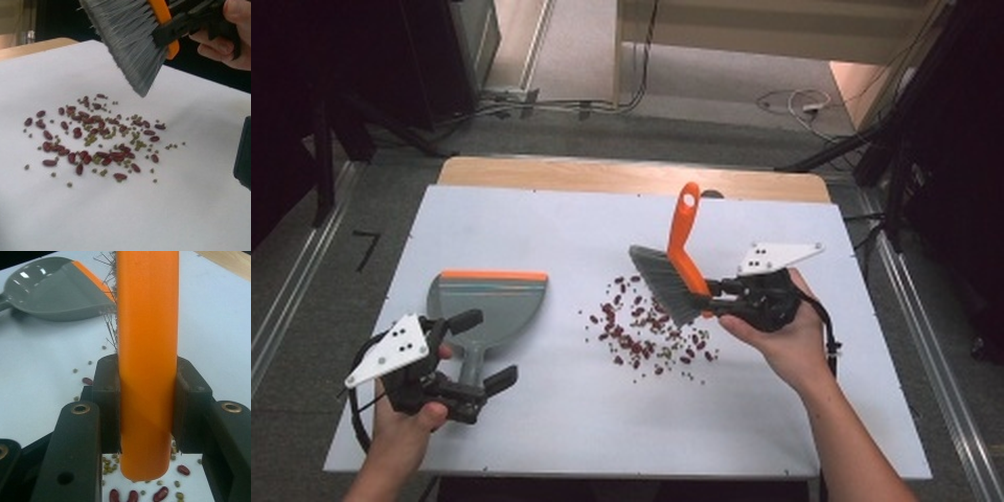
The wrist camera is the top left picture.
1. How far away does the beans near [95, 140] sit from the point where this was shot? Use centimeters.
34.2 cm.
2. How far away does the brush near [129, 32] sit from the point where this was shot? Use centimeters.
28.1 cm.
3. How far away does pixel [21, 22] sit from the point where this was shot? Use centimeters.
173.8 cm.
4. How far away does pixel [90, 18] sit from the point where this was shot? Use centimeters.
26.1 cm.
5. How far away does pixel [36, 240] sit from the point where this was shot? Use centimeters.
20.6 cm.
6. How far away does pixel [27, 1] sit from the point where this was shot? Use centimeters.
169.8 cm.
